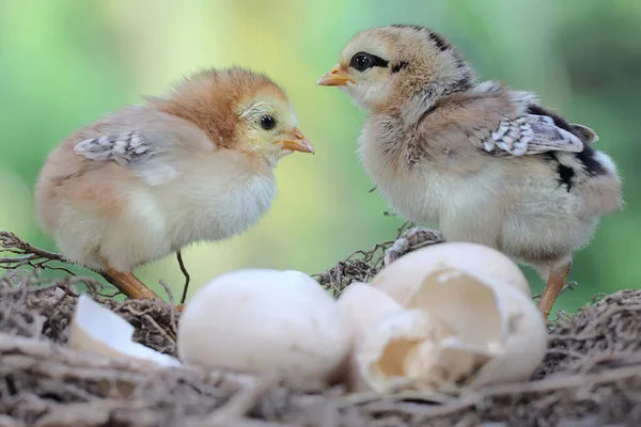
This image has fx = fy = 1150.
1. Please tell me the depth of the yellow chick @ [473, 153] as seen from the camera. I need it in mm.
That's 352 mm.
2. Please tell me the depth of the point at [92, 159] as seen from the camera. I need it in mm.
That's 356 mm.
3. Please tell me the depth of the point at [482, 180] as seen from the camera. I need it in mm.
That's 351 mm.
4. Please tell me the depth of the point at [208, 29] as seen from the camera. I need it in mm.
That's 508 mm.
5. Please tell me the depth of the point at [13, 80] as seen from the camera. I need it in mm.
That's 494 mm.
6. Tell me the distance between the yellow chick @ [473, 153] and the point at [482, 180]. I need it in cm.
Around 0.9 cm.
